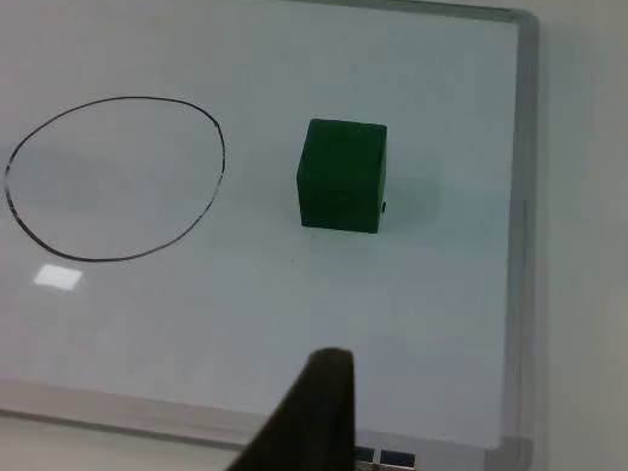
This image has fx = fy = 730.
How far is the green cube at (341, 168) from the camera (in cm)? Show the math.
Real size ≈ 6.7 cm
Edge pixels: (335, 228), (346, 121)
Size in the image = √((346 − 335)² + (228 − 121)²) = 108 px
Depth = focal length × real size / size in the image = 730 × 6.7 / 108 = 45.3 cm
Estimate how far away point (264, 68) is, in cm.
56.9
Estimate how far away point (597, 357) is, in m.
0.418
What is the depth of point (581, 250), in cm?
46.5
